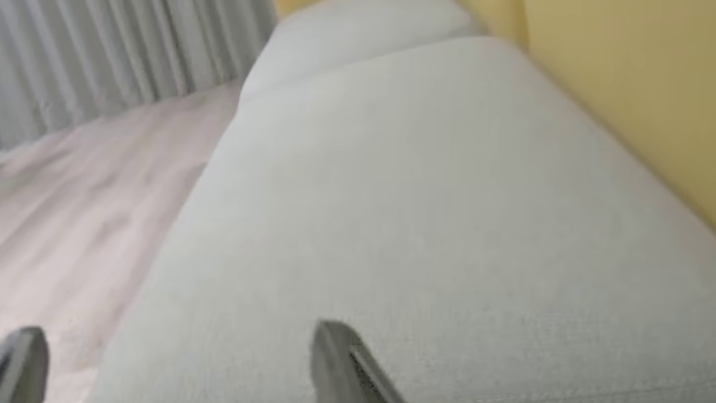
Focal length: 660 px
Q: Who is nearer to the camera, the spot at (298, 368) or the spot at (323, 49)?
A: spot at (298, 368)
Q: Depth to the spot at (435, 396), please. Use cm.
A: 48
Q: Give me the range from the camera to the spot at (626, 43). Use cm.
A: 87
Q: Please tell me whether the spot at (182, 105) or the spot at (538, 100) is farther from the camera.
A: spot at (182, 105)
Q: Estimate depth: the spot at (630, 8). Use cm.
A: 85
